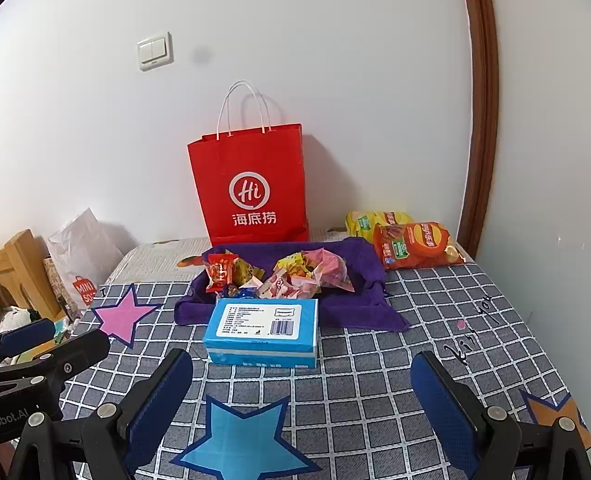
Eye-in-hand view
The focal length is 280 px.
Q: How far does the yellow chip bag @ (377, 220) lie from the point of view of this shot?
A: ~25.2in.
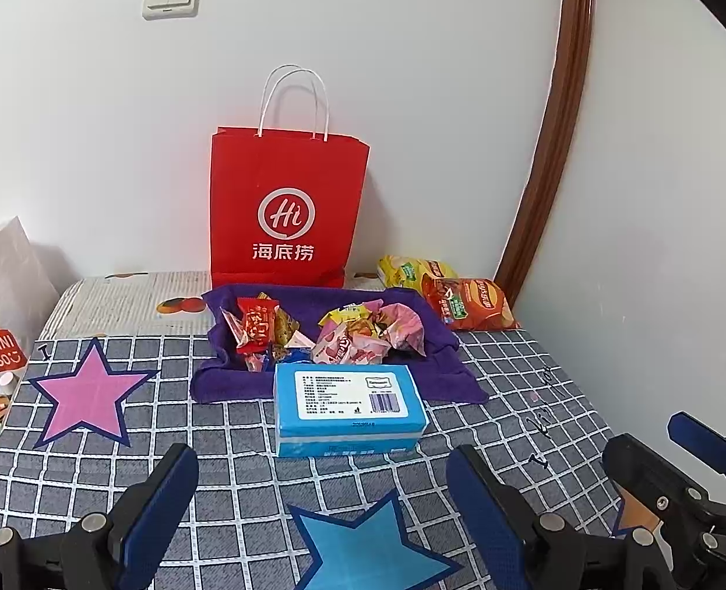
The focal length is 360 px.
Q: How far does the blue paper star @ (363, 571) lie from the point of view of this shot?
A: ~9.6in.
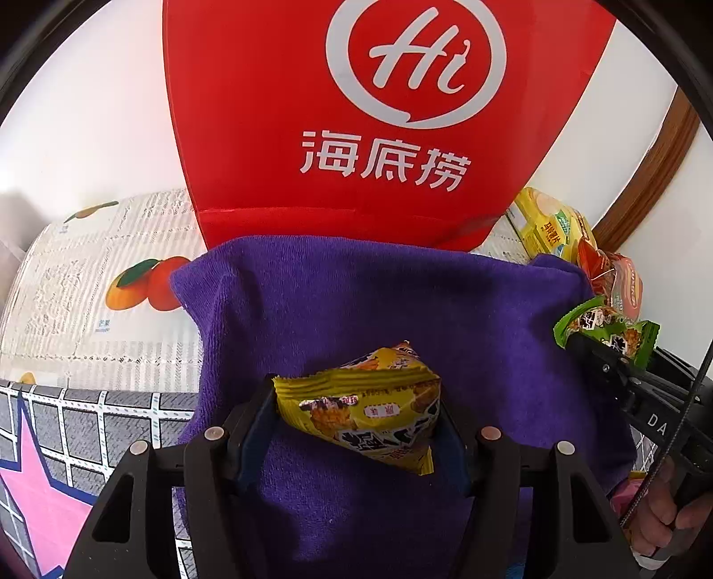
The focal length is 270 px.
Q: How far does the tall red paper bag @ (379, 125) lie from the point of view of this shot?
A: ~4.4in.
